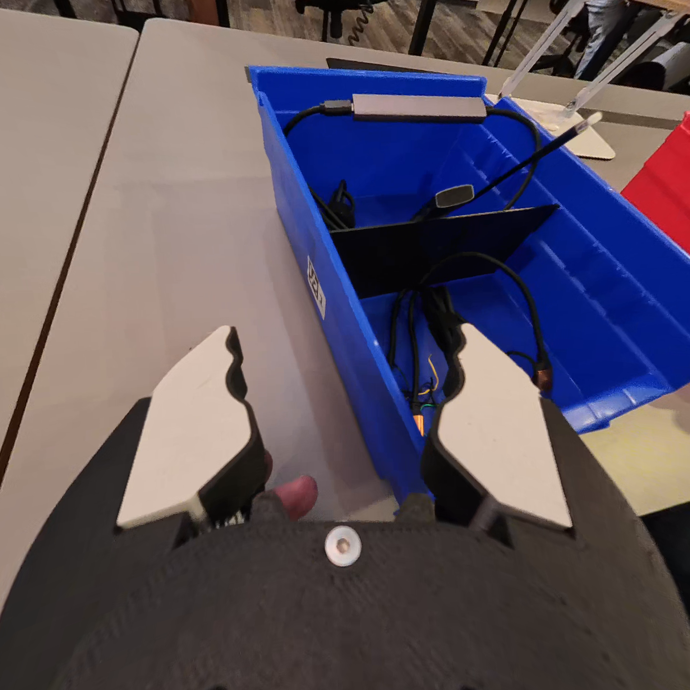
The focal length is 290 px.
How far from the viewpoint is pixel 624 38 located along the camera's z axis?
2.05m

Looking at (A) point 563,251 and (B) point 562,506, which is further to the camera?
(A) point 563,251

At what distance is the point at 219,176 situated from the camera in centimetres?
29.9

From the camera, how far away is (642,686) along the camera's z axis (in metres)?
0.04

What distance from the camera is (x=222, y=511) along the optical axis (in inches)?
2.60

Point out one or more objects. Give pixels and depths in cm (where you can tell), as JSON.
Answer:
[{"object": "grey table", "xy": [168, 209], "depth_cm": 26.6}, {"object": "blue bin", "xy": [358, 347]}]

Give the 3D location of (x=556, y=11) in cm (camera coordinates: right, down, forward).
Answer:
(169.1, -266.5, 231.4)

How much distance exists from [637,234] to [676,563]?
276 millimetres

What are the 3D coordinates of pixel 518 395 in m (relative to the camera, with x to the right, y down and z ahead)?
(0.051, 0.015, 0.085)

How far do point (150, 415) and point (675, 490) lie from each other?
0.33 m

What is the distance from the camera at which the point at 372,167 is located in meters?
0.29

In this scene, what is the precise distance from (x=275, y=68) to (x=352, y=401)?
24.6 centimetres

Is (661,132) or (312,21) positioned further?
(312,21)

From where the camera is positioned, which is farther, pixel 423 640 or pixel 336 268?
pixel 336 268

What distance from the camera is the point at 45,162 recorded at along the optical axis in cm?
28.0

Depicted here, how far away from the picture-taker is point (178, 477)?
6.3 centimetres

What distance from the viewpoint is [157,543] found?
0.05m

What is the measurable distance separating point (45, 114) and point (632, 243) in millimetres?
558
